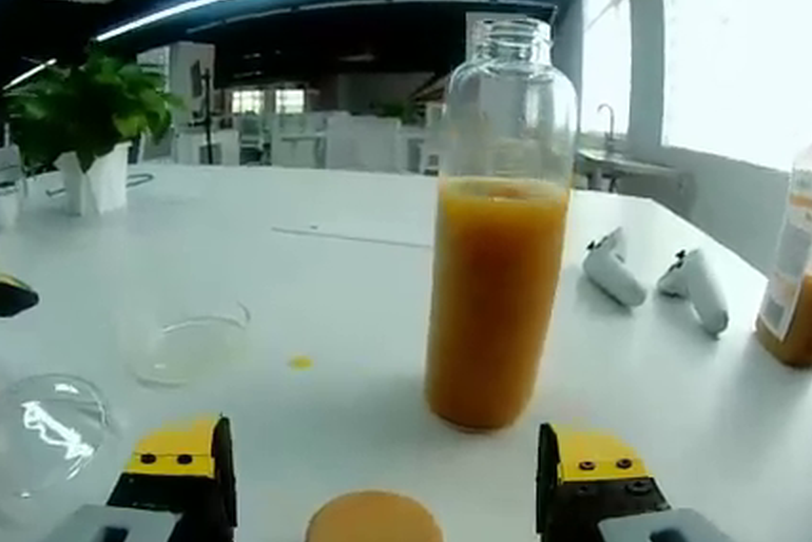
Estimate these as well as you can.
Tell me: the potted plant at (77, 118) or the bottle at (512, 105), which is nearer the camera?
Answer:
The bottle, by the look of it.
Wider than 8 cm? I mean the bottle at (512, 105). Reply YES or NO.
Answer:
NO
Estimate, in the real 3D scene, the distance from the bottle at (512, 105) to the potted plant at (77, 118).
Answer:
They're about 71.0 cm apart.
